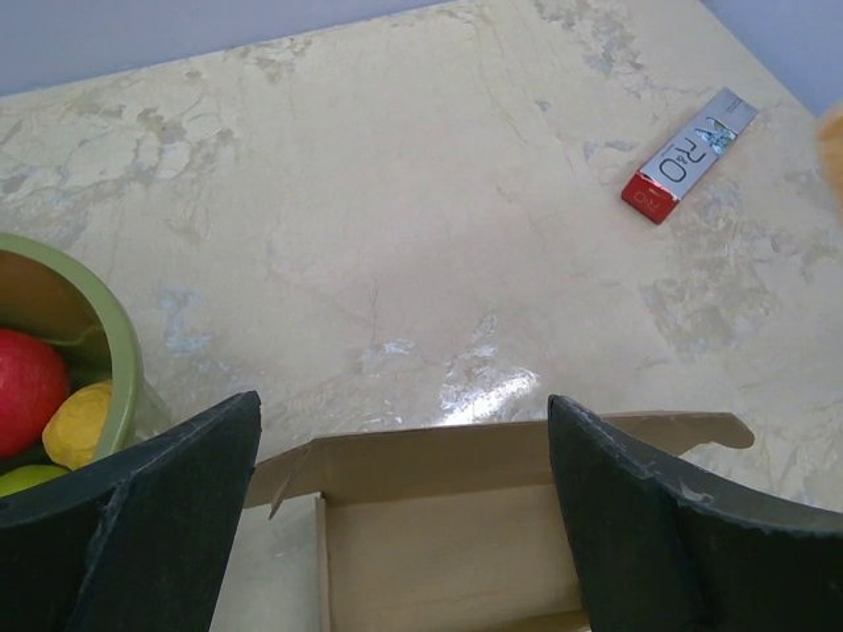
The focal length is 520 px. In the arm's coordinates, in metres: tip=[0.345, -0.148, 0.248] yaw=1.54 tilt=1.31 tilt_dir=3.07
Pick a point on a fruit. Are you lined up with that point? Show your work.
Fruit: pixel (33, 371)
Where the gripper would land if it went straight down: (366, 501)
Gap right in the picture ≈ -0.184 m
Gap up in the picture ≈ 0.053 m
Picture right, in the arm's axes = (cos(yaw), sin(yaw)) = (cos(1.54), sin(1.54)) = (0.031, 1.000)
Picture up, in the arm's axes = (-sin(yaw), cos(yaw)) = (-1.000, 0.031)
Move = gap right · picture right + gap up · picture up = -0.184 · (0.031, 1.000) + 0.053 · (-1.000, 0.031) = (-0.059, -0.182) m
Goal = tip + move = (0.345, -0.148) + (-0.059, -0.182) = (0.286, -0.330) m
Distance to move = √((-0.059)² + (-0.182)²) = 0.191 m
Lined up (within 0.02 m)? 0.191 ≥ 0.02, so no
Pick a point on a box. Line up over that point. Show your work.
Box: pixel (440, 526)
Where the gripper would land if it went straight down: (366, 501)
Gap right in the picture ≈ 0.052 m
Gap up in the picture ≈ -0.014 m
Picture right, in the arm's axes = (cos(yaw), sin(yaw)) = (cos(1.54), sin(1.54)) = (0.031, 1.000)
Picture up, in the arm's axes = (-sin(yaw), cos(yaw)) = (-1.000, 0.031)
Move = gap right · picture right + gap up · picture up = 0.052 · (0.031, 1.000) + (-0.014) · (-1.000, 0.031) = (0.016, 0.052) m
Goal = tip + move = (0.345, -0.148) + (0.016, 0.052) = (0.361, -0.096) m
Distance to move = √(0.016² + 0.052²) = 0.054 m
Lined up to begin with (within 0.02 m)? 0.054 ≥ 0.02, so no
